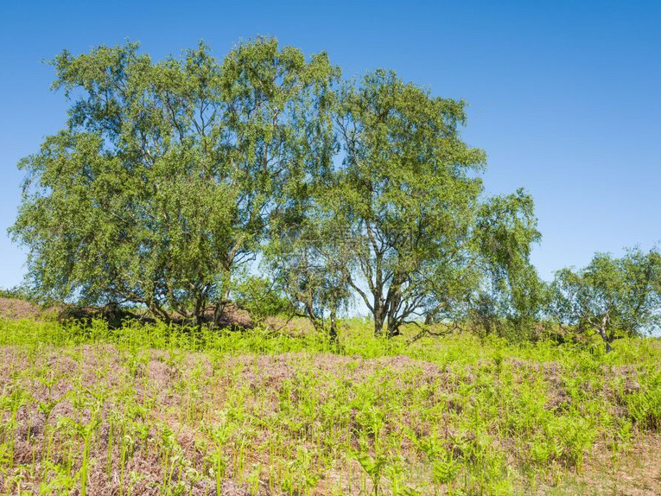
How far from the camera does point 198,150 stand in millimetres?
25762

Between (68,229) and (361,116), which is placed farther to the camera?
(361,116)

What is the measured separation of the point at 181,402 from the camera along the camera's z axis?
30.9ft

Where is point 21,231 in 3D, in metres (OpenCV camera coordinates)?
(-16.75, -0.92, 26.06)

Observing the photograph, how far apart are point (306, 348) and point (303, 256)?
976 centimetres

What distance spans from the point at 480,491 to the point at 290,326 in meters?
23.2

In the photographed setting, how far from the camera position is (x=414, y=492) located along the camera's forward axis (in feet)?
15.8

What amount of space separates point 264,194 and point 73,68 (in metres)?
14.2

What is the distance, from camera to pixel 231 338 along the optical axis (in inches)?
579

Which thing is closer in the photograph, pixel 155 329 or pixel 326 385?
pixel 326 385

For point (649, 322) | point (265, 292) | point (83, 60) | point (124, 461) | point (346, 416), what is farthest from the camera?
point (649, 322)

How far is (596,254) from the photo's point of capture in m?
40.6

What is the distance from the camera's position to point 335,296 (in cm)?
2482

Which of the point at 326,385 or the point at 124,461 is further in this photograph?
the point at 326,385

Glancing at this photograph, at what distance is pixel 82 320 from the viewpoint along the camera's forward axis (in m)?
26.5

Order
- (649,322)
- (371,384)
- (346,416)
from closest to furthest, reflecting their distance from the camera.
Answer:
(346,416) → (371,384) → (649,322)

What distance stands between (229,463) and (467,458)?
3754mm

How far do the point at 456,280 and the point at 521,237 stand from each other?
4730 mm

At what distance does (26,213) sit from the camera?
25270 millimetres

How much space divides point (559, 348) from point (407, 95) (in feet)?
63.7

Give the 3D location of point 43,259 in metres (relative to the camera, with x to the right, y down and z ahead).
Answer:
(-14.51, 0.59, 24.30)

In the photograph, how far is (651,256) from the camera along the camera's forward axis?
125 ft

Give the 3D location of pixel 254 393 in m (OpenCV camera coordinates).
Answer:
(-1.71, 3.28, 10.66)
